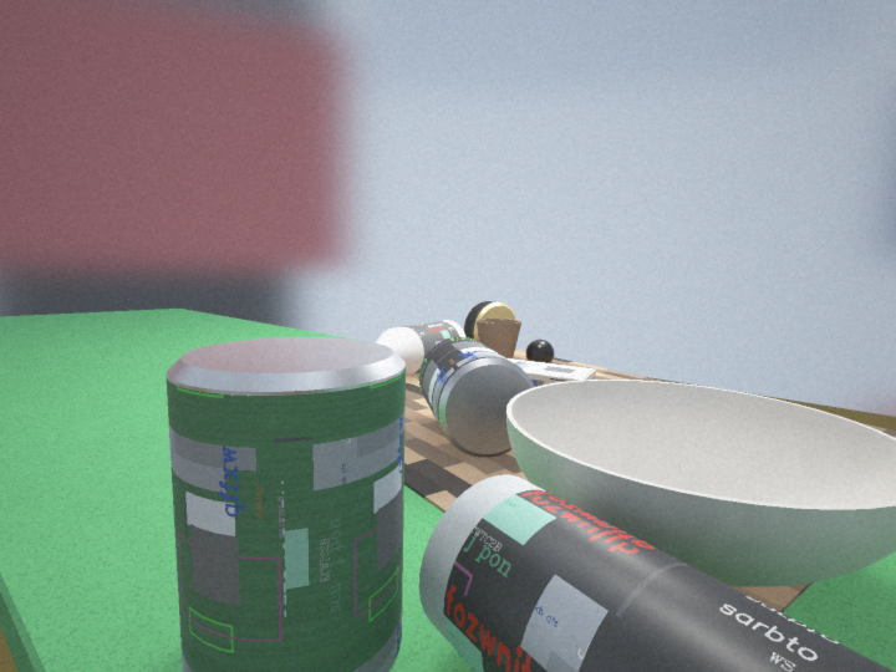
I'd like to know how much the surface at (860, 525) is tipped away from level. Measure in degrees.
86
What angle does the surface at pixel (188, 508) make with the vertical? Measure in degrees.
0
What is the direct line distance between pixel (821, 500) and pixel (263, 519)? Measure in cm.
27.6
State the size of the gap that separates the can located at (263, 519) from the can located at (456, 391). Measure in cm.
14.0
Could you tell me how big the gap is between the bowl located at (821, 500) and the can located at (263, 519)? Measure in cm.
6.5
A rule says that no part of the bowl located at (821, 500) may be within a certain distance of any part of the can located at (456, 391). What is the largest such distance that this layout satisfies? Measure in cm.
2.4
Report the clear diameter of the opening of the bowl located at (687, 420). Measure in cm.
18.1
